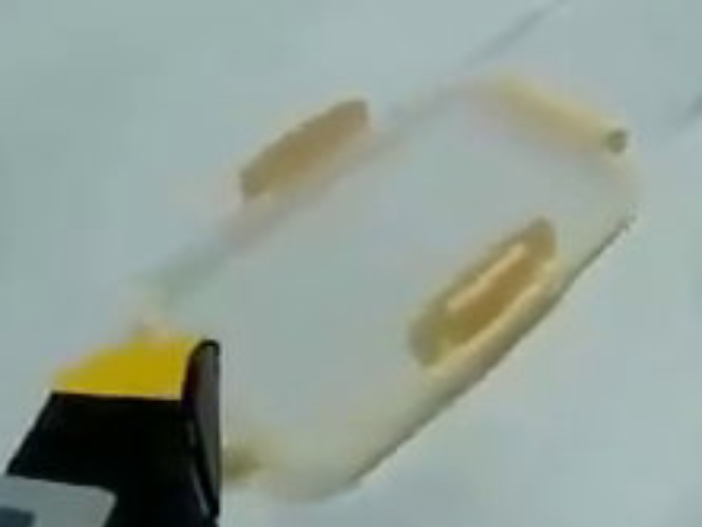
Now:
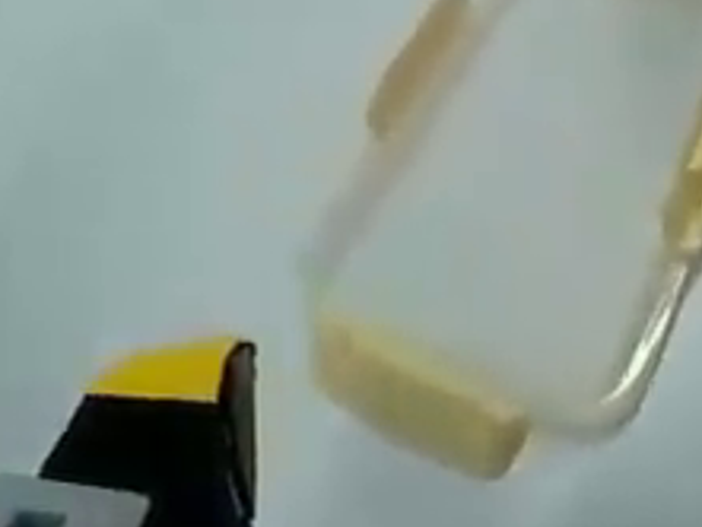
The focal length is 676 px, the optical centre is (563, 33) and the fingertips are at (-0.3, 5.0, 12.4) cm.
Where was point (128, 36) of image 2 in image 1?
[123, 57]
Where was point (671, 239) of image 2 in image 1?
[421, 360]
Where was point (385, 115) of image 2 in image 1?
[262, 183]
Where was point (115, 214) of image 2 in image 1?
[46, 195]
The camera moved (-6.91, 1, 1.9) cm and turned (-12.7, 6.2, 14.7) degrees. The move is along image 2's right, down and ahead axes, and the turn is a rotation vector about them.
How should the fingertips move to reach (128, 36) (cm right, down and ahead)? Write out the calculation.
In image 1: (123, 57)
Lens distortion: too large to triangulate
Depth ≈ 28.3 cm
Right of the camera ≈ -21.4 cm
Down from the camera ≈ 0.1 cm
Offset = (right, down, depth) - fingertips = (-21.4, 0.1, 28.3) - (-0.3, 5.0, 12.4) = (-21.1, -4.9, 15.9) cm
Between the fingers? no
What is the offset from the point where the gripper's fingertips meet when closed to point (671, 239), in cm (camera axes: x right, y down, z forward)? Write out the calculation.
In image 1: (421, 360)
Lens distortion: significant, but it mostly cancels in the depth
Corrected for the turn = (421, 360) rotated by (12.7, -6.2, -14.7) degrees = (423, 229)
Shift in x = 423 - 671 = -248 px
Pixels from centre = 423 - 563 = -140 px
Depth = (focal length · move right - pixels from centre · move ahead) / shift = (676 · (-6.91) - (-140) · 1.9) / (-248) = (-4671.16 - (-266)) / (-248) = -4405.16 / (-248) = 17.8 cm
Right of the camera ≈ 3.0 cm
Down from the camera ≈ 5.6 cm
Offset = (right, down, depth) - fingertips = (3.0, 5.6, 17.8) - (-0.3, 5.0, 12.4) = (3.3, 0.6, 5.4) cm
Between the fingers? no
